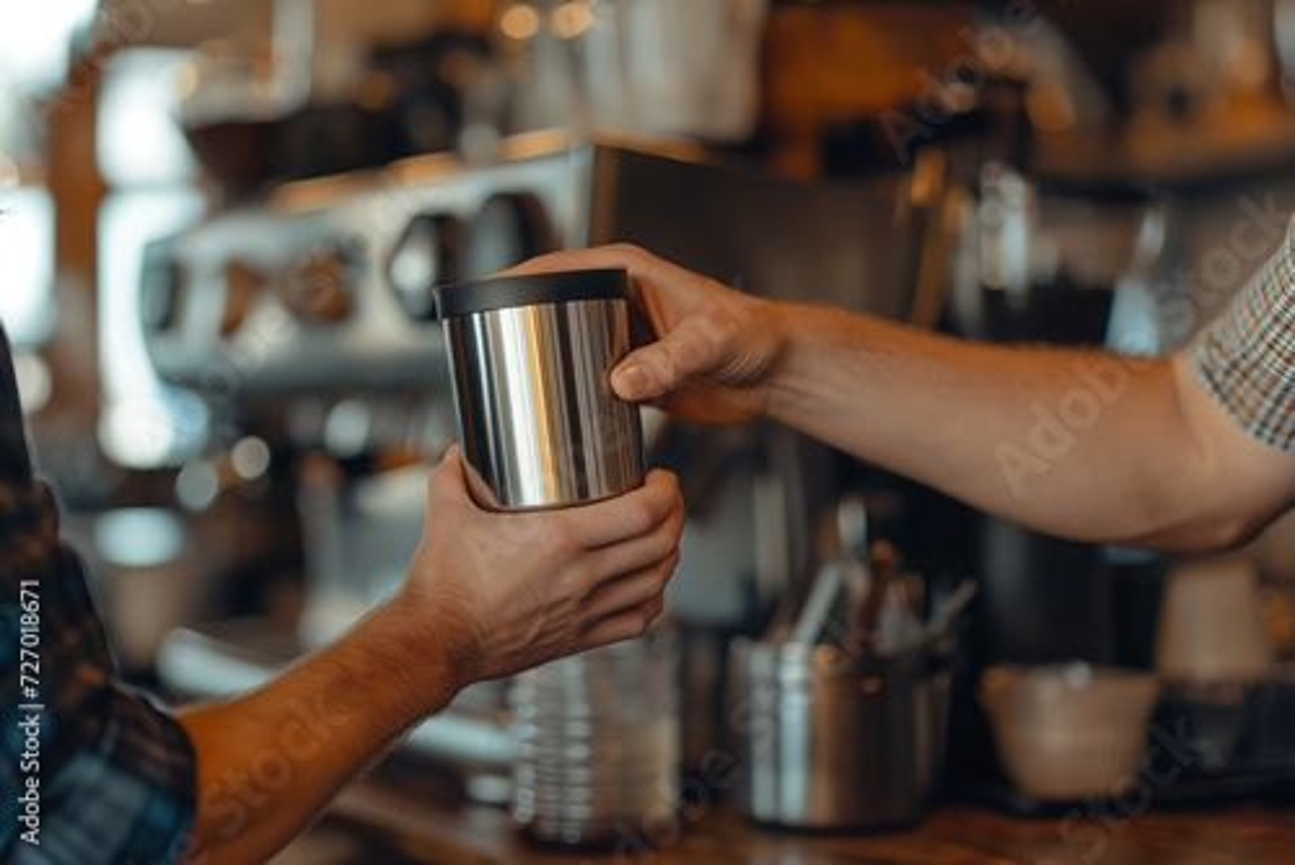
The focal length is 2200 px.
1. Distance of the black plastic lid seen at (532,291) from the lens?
About 1025 millimeters.
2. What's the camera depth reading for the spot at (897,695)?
About 1320 millimeters.
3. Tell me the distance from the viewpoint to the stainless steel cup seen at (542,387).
About 1033 millimeters.
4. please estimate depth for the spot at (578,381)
About 1039 millimeters.
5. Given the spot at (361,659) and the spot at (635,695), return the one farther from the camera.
The spot at (635,695).
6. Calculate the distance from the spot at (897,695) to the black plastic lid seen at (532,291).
About 423 millimeters.
